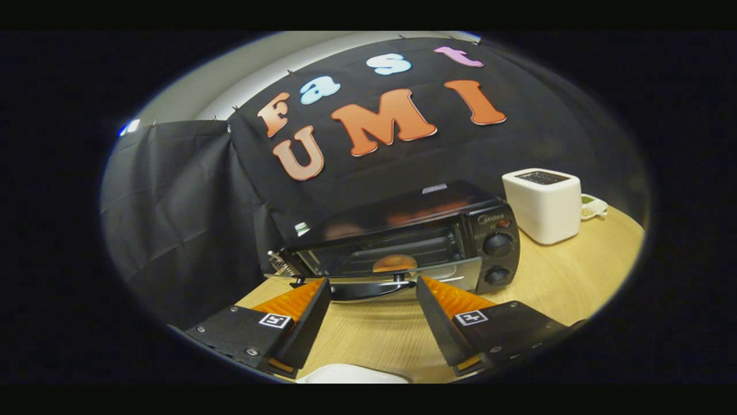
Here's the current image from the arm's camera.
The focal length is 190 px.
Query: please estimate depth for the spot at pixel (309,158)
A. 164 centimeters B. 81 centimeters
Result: B
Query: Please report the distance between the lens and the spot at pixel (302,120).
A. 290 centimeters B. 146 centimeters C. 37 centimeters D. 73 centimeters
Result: D
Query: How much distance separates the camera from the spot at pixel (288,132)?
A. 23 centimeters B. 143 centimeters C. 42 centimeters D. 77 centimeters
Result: D
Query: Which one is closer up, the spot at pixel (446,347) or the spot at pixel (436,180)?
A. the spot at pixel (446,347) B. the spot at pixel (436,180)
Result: A
